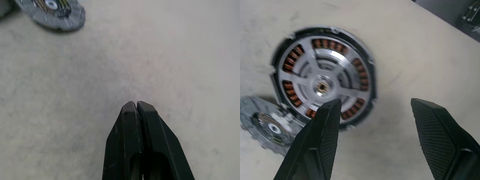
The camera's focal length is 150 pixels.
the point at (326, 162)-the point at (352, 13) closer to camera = point at (326, 162)
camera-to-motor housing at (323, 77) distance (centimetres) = 12
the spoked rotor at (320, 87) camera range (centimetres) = 12
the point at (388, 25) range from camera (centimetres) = 12
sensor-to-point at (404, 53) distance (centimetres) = 13
